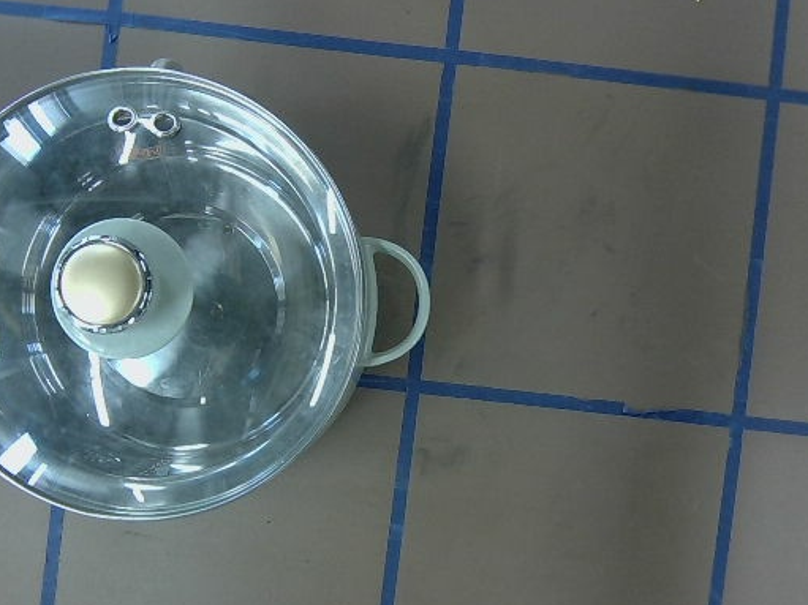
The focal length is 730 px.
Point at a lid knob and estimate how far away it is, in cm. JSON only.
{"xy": [101, 278], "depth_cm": 32.7}
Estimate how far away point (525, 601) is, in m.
0.531
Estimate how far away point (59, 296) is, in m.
0.332
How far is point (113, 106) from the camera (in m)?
0.400
